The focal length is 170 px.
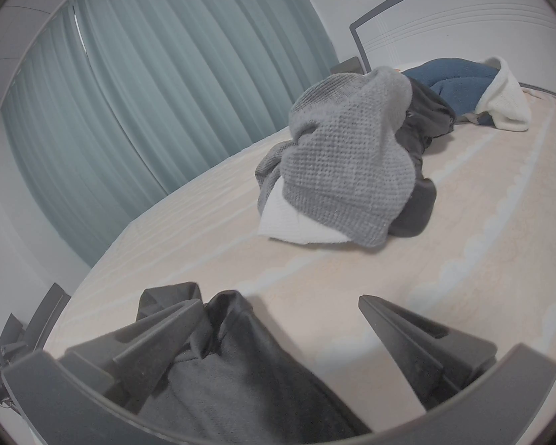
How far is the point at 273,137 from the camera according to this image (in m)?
0.735

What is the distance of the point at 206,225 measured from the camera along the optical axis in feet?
0.924

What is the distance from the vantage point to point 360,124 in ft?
0.282

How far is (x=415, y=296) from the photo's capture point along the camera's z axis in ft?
0.266

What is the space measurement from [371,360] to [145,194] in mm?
1625

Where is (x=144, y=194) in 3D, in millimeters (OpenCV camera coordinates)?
(-1103, -219, 1191)

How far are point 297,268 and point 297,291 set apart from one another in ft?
0.070

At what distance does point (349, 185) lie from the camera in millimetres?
91

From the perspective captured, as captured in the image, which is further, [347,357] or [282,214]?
[282,214]

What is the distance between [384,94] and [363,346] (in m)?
0.158

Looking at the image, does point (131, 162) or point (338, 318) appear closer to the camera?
point (338, 318)

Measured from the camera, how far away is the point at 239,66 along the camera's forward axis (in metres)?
0.893

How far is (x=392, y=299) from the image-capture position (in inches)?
3.42

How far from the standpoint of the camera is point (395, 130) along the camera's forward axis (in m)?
0.132

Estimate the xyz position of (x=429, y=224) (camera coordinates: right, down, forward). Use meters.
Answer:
(0.118, 0.003, 0.108)

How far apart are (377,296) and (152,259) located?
353 mm

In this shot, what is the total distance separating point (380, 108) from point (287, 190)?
85 mm

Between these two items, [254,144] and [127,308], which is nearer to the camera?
[127,308]

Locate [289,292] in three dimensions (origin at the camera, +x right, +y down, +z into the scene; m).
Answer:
(0.008, 0.051, 0.121)

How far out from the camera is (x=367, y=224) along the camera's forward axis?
0.093 metres

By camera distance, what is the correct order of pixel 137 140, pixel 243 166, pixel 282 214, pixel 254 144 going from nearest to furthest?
pixel 282 214
pixel 243 166
pixel 254 144
pixel 137 140

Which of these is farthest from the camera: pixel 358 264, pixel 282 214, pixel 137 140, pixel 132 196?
pixel 132 196

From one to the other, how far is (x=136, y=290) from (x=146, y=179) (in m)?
1.311
